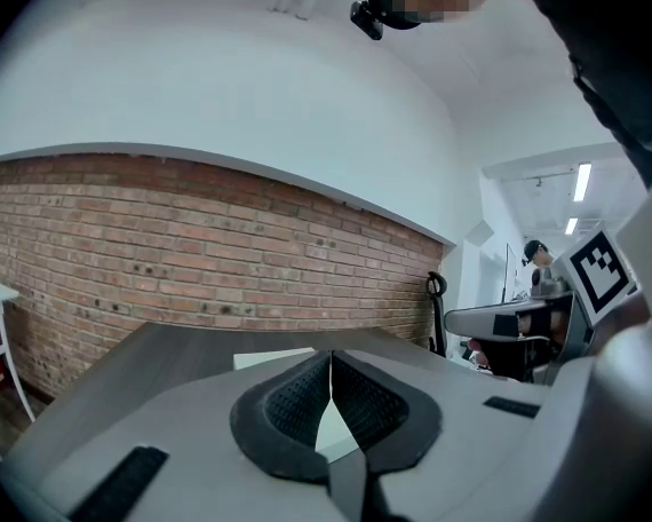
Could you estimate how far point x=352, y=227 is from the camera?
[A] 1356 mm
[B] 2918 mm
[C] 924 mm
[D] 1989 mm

[C] 924 mm

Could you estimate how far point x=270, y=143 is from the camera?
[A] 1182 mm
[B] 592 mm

[B] 592 mm

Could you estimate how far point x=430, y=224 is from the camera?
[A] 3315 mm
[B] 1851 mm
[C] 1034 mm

[C] 1034 mm

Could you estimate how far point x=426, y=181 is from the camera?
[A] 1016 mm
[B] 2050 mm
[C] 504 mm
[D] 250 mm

[A] 1016 mm

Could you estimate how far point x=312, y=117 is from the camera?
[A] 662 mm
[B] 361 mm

[A] 662 mm

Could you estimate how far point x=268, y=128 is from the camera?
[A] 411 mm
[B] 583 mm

[B] 583 mm

